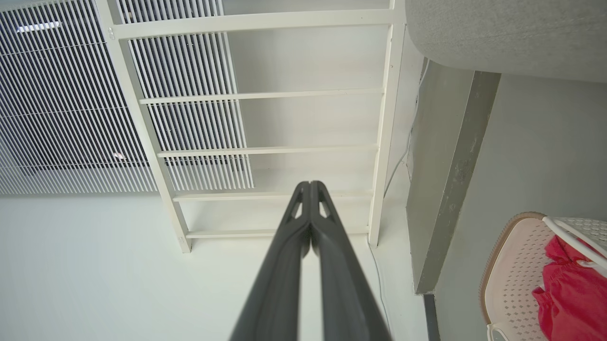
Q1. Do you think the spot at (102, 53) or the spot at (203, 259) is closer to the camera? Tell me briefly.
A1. Pretty sure it's the spot at (102, 53).

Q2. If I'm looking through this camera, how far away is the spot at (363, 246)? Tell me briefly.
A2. Somewhere near 1017mm.

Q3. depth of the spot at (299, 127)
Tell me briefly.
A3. It's about 1052mm away.

